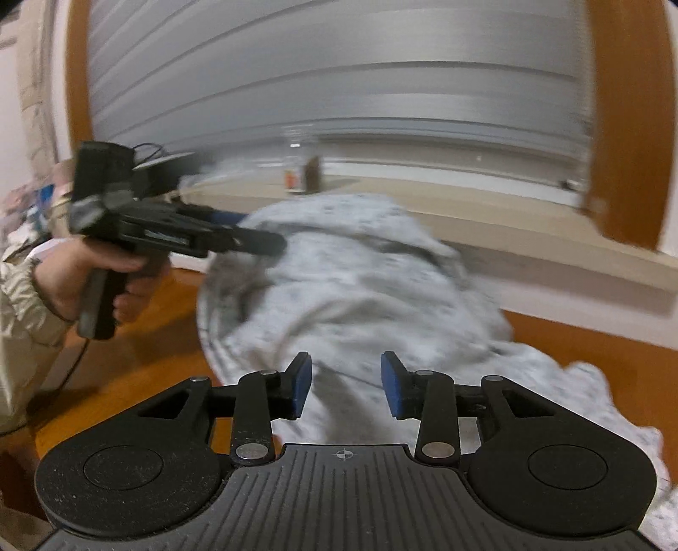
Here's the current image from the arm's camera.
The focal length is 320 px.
**Can you see whether the spot at [588, 139] or the spot at [208, 79] is farther from the camera?
Options: the spot at [588, 139] | the spot at [208, 79]**
the spot at [208, 79]

**Is the spot at [521, 130] out past 20 cm from the camera?
Options: No | Yes**
Yes

**Which is farther out, the spot at [411, 212] or the spot at [151, 51]?
Options: the spot at [411, 212] | the spot at [151, 51]**
the spot at [151, 51]

**How far from the spot at [208, 79] is the spot at [370, 252]?
Options: 6 cm | 51 cm | 12 cm | 25 cm**
51 cm

**How far off is the spot at [370, 252] from whoever took this picture?
Options: 101 cm | 63 cm | 39 cm | 24 cm**
24 cm

**what's the real distance the spot at [521, 130] to the spot at [588, 139]
Options: 31 cm | 16 cm | 9 cm | 4 cm**
9 cm

